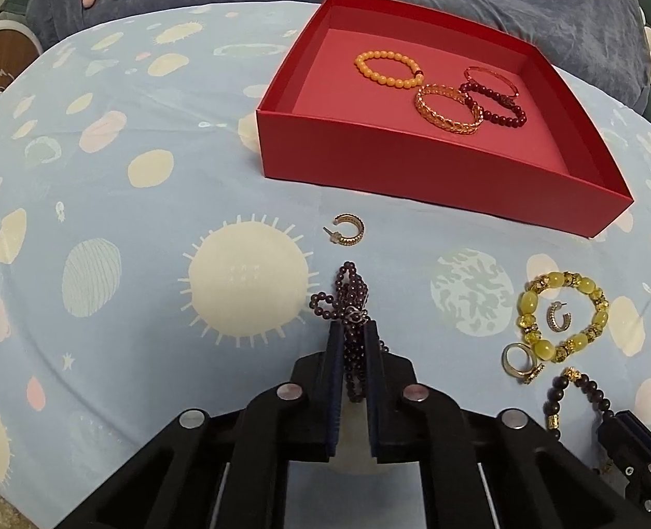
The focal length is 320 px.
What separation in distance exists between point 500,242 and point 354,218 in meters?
0.091

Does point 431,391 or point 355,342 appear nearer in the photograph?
point 431,391

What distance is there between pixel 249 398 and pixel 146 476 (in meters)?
0.077

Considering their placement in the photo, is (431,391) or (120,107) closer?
(431,391)

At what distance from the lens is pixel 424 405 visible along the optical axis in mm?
73

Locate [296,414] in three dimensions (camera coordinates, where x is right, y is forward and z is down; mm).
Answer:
(-8, 77, 39)

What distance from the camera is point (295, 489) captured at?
111 mm

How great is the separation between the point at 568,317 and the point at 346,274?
0.138 m

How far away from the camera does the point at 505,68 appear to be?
0.278m

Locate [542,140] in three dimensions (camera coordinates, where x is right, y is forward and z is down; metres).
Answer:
(0.193, 0.223, -0.110)

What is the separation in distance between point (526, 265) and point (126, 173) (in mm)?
262

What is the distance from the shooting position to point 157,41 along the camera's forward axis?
0.889ft

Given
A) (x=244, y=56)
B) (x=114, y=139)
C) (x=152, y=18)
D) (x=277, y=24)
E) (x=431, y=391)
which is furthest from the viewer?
(x=152, y=18)

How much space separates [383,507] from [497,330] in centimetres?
10.5

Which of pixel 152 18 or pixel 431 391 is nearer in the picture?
pixel 431 391

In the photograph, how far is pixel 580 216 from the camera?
0.159 metres

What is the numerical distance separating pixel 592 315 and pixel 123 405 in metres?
0.271

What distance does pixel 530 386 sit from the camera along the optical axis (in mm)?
133

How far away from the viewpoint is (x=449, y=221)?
0.175 meters

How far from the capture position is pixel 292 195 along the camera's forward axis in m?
0.176

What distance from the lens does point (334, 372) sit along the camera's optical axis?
94 millimetres

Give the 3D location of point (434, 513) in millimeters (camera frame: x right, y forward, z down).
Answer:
(19, 43, 47)

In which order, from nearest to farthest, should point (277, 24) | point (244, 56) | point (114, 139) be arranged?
point (114, 139) → point (244, 56) → point (277, 24)
